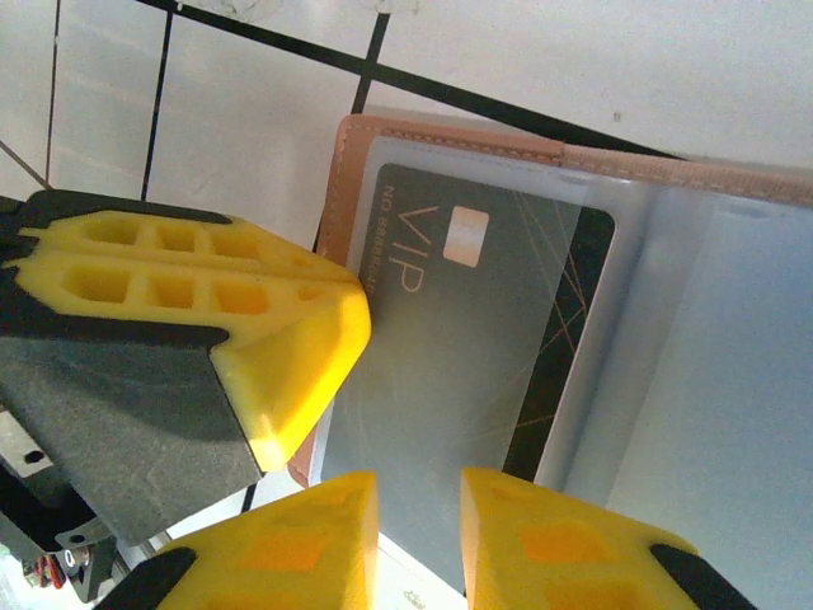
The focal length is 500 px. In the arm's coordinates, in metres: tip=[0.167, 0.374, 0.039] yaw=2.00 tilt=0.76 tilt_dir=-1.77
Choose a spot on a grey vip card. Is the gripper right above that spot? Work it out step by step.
Grey vip card: at (470, 332)
Where the gripper would land: (473, 464)
Gap right in the image ≈ 0.000 m
Gap up in the image ≈ 0.029 m
Image right, in the arm's axes = (cos(yaw), sin(yaw)) = (cos(2.00), sin(2.00)) = (-0.416, 0.909)
Image up, in the arm's axes = (-sin(yaw), cos(yaw)) = (-0.909, -0.416)
Move = gap right × image right + gap up × image up = 0.000 × (-0.416, 0.909) + 0.029 × (-0.909, -0.416) = (-0.026, -0.012) m
Goal = tip + move = (0.167, 0.374) + (-0.026, -0.012) = (0.141, 0.362) m
Distance to move = √((-0.026)² + (-0.012)²) = 0.029 m
Lined up (within 0.02 m)? 0.029 ≥ 0.02, so no
